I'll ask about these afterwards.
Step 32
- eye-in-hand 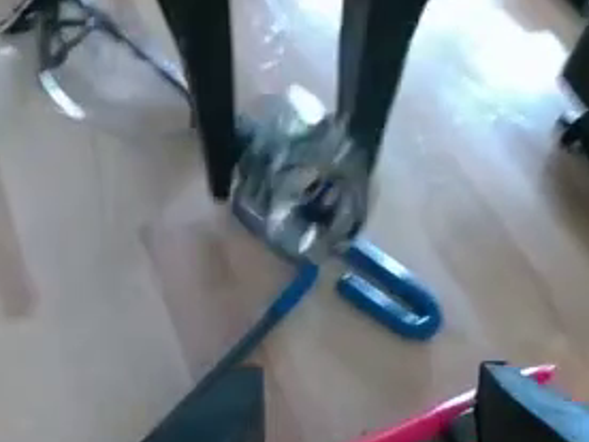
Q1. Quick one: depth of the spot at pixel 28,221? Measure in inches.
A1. roughly 10.5 inches

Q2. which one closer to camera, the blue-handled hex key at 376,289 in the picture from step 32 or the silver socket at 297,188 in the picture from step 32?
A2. the silver socket

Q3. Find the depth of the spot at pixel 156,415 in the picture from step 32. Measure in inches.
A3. roughly 8.9 inches

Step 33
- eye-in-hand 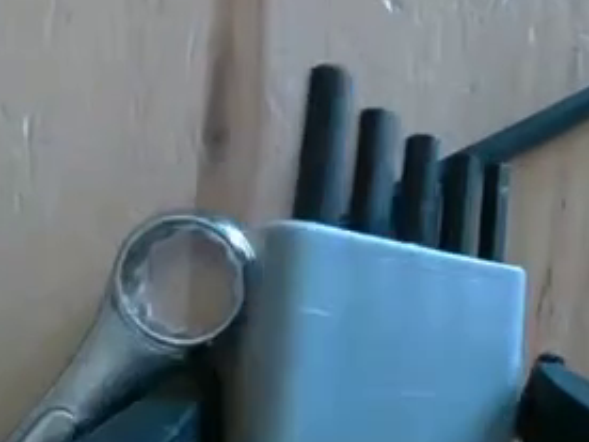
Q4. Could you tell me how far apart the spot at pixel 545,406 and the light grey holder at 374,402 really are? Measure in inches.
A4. roughly 1.0 inches

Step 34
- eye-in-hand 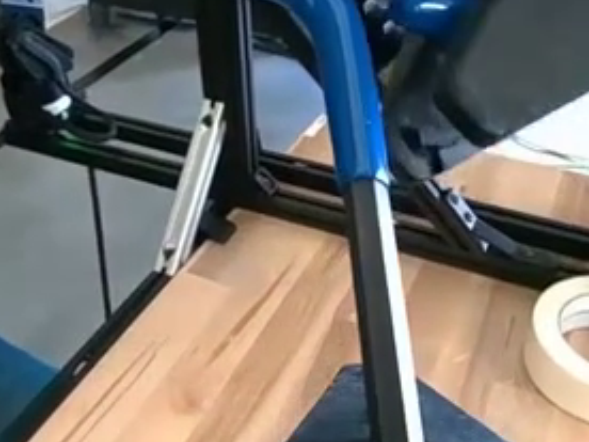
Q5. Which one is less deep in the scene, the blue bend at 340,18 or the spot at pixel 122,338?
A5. the blue bend at 340,18

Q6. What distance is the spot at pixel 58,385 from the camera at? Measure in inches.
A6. roughly 19.5 inches

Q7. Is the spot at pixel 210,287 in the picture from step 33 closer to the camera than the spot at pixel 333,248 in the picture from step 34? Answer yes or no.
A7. yes

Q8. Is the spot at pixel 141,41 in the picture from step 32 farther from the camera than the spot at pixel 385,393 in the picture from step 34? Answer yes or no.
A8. yes

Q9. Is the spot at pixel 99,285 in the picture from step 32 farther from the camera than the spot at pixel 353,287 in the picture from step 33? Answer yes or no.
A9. yes

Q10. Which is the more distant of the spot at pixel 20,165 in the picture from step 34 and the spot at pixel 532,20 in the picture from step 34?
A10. the spot at pixel 20,165 in the picture from step 34

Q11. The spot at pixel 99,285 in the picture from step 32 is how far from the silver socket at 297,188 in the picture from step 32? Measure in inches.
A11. roughly 5.8 inches

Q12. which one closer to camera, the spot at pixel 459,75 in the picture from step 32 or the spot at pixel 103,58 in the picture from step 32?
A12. the spot at pixel 103,58 in the picture from step 32

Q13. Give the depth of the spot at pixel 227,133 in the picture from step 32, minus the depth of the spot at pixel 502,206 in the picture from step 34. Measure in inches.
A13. -19.1 inches

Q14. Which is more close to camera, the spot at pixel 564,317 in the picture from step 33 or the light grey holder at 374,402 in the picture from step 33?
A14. the light grey holder at 374,402 in the picture from step 33

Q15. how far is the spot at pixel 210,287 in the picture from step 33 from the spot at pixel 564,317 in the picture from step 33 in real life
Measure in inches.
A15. roughly 2.3 inches

